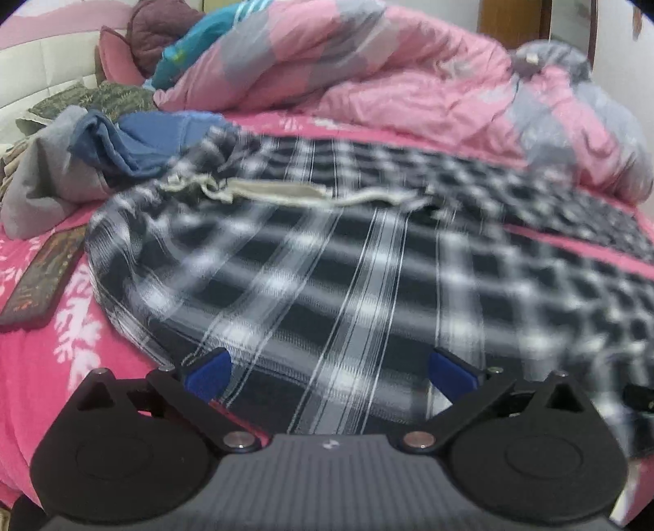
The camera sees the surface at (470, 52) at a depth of 63.8 cm.
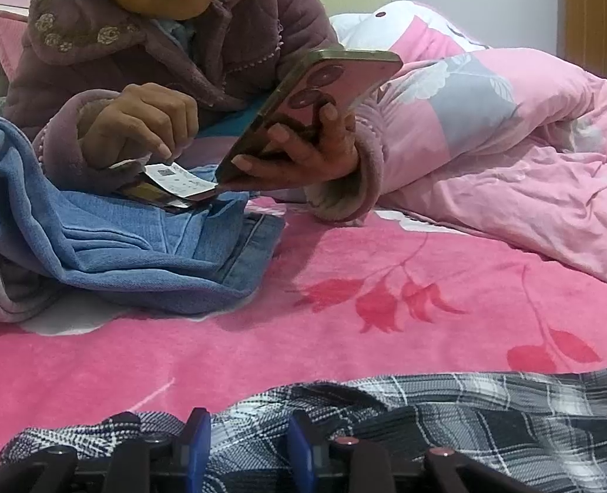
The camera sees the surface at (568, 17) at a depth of 189.6 cm.
